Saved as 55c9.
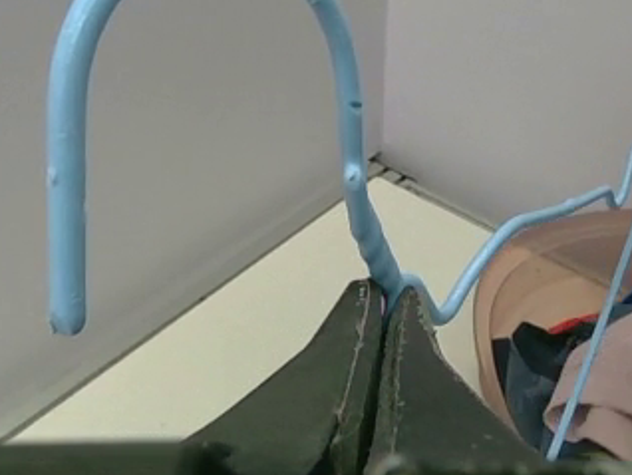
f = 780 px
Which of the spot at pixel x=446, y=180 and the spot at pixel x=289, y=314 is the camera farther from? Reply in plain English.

The spot at pixel x=446, y=180 is farther.

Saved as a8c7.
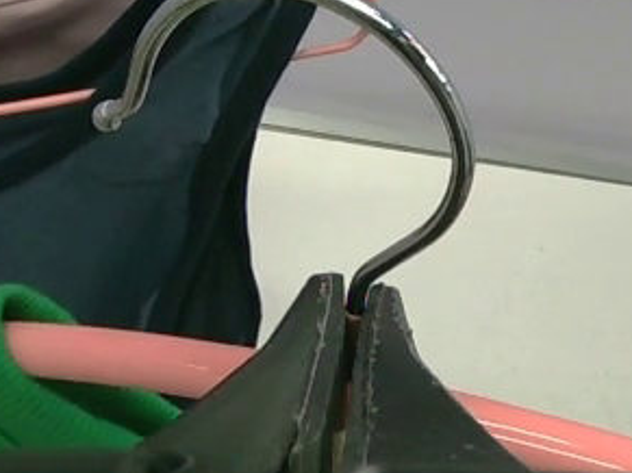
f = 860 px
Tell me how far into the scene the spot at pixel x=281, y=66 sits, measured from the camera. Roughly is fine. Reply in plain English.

The spot at pixel x=281, y=66 sits about 14 inches away.

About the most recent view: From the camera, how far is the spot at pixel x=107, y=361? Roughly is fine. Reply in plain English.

Depth: 6 inches.

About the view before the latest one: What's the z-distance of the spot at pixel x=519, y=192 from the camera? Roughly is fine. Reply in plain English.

Roughly 38 inches from the viewpoint.

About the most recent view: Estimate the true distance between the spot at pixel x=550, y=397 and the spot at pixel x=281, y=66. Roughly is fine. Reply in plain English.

Looks like 18 inches.

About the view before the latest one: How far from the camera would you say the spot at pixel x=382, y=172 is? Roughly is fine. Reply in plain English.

About 43 inches.

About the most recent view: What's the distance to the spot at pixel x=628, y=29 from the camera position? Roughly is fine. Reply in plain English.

It's about 28 inches away.

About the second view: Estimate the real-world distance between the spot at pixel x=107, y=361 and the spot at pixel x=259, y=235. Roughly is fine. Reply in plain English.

Around 22 inches, point to point.

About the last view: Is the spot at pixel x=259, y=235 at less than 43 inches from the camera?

yes

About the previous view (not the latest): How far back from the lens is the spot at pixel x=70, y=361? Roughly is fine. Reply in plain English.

Around 32 inches.

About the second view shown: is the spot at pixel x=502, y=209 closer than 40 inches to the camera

yes

